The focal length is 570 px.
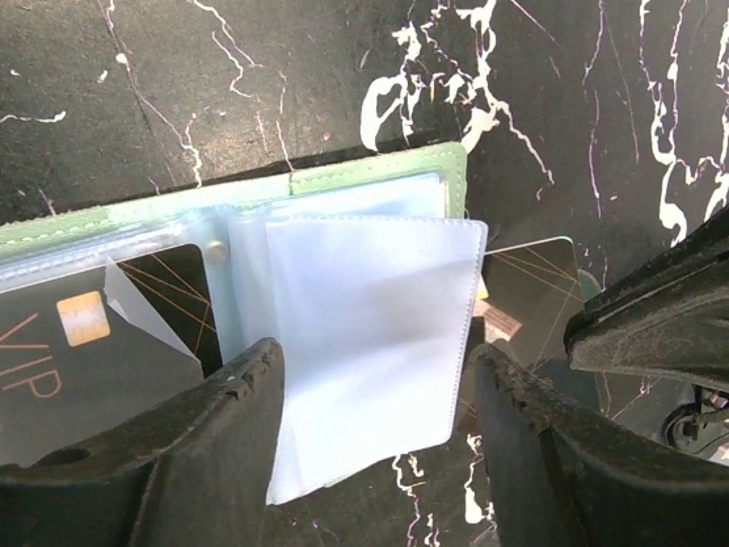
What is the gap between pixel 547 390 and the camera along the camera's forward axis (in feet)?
0.339

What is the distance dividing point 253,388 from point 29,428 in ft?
0.172

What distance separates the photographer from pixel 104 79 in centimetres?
12.1

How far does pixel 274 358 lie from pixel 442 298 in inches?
2.11

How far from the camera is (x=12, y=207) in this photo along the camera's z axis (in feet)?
0.389

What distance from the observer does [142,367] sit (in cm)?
13.2

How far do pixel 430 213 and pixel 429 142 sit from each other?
0.023 metres

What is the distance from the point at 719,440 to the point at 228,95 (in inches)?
16.07

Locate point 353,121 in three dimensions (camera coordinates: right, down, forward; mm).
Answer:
(-3, -42, 157)

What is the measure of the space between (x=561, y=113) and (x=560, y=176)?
0.078 ft

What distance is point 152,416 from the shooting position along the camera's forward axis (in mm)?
92

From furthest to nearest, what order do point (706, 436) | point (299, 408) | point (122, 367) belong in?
1. point (706, 436)
2. point (299, 408)
3. point (122, 367)

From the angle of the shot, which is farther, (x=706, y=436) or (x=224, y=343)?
(x=706, y=436)

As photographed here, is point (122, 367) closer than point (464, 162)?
Yes

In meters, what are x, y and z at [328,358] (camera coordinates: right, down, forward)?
(-0.010, 0.024, 0.158)

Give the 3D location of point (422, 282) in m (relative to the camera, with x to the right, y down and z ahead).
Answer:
(0.017, 0.003, 0.159)

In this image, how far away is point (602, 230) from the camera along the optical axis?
241 millimetres

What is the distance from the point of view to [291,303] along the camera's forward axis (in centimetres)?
14.6

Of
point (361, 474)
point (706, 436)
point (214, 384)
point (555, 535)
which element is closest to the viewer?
point (555, 535)

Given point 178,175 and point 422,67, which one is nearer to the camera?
point 178,175

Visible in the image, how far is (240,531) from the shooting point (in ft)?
0.345

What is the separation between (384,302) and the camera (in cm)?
15.8
